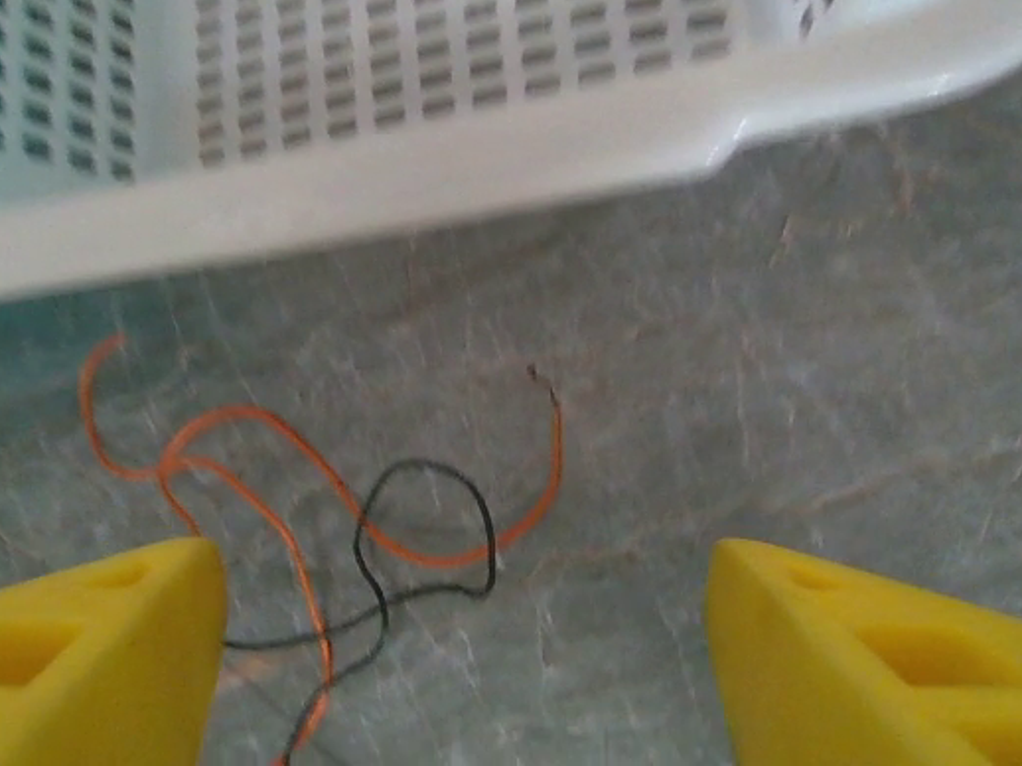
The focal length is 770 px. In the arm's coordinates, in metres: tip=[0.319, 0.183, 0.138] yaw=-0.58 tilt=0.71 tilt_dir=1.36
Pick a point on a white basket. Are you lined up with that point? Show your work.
White basket: pixel (85, 76)
Where the gripper would land if lowered vertically: (598, 500)
Offset right in the image ≈ -0.147 m
Offset up in the image ≈ 0.126 m
Image right, in the arm's axes = (cos(yaw), sin(yaw)) = (cos(-0.58), sin(-0.58)) = (0.836, -0.548)
Image up, in the arm's axes = (-sin(yaw), cos(yaw)) = (0.548, 0.836)
Move = offset right · image right + offset up · image up = -0.147 · (0.836, -0.548) + 0.126 · (0.548, 0.836) = (-0.054, 0.186) m
Target = tip + move = (0.319, 0.183) + (-0.054, 0.186) = (0.265, 0.369) m
Length of the move = √((-0.054)² + 0.186²) = 0.194 m
Lined up (within 0.02 m)? 0.194 ≥ 0.02, so no
